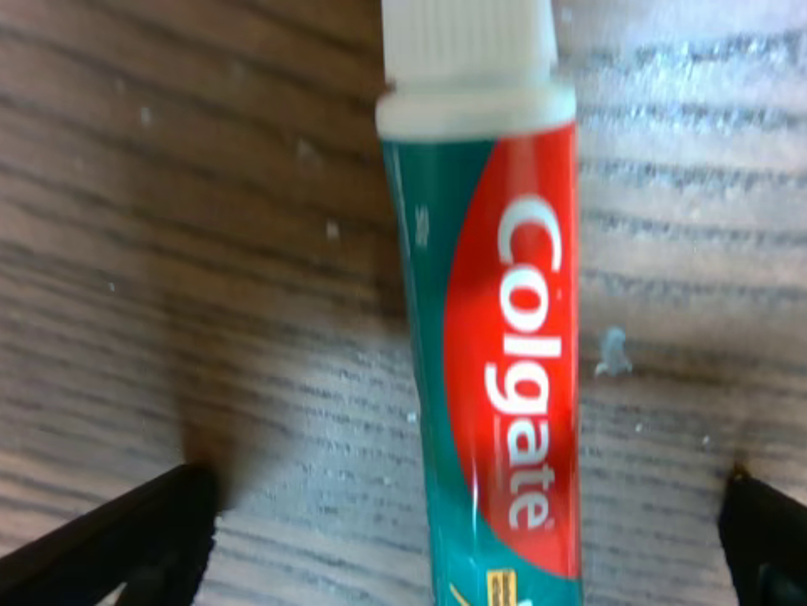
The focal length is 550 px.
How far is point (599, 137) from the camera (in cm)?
7.3
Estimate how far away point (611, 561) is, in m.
0.10
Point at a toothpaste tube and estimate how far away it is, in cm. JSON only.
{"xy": [476, 111], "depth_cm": 5.2}
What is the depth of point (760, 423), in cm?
9.0
